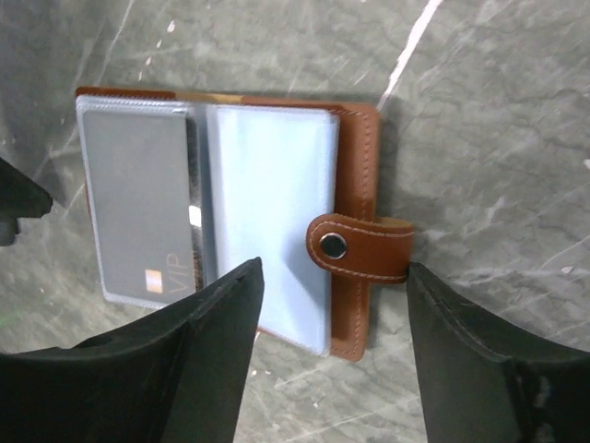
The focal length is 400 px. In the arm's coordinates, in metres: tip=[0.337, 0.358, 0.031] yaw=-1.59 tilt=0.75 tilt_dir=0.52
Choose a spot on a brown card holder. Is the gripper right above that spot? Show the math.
Brown card holder: pixel (359, 244)
Where the gripper would land: (332, 269)
Gap right in the image ≈ 0.012 m
Gap up in the image ≈ 0.012 m
Image right, in the arm's axes = (cos(yaw), sin(yaw)) = (cos(-1.59), sin(-1.59)) = (-0.019, -1.000)
Image up, in the arm's axes = (-sin(yaw), cos(yaw)) = (1.000, -0.019)
Move = gap right × image right + gap up × image up = 0.012 × (-0.019, -1.000) + 0.012 × (1.000, -0.019) = (0.012, -0.012) m
New position = tip + move = (0.337, 0.358) + (0.012, -0.012) = (0.349, 0.346) m
Length of the move = √(0.012² + (-0.012)²) = 0.017 m
Lined up (within 0.02 m)? 0.017 < 0.02, so yes
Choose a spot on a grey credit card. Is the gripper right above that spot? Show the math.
Grey credit card: pixel (138, 134)
Where the gripper would land: (332, 269)
Gap right in the image ≈ -0.085 m
Gap up in the image ≈ 0.048 m
Image right, in the arm's axes = (cos(yaw), sin(yaw)) = (cos(-1.59), sin(-1.59)) = (-0.019, -1.000)
Image up, in the arm's axes = (-sin(yaw), cos(yaw)) = (1.000, -0.019)
Move = gap right × image right + gap up × image up = -0.085 × (-0.019, -1.000) + 0.048 × (1.000, -0.019) = (0.050, 0.084) m
New position = tip + move = (0.337, 0.358) + (0.050, 0.084) = (0.387, 0.442) m
Length of the move = √(0.050² + 0.084²) = 0.098 m
Lined up (within 0.02 m)? 0.098 ≥ 0.02, so no
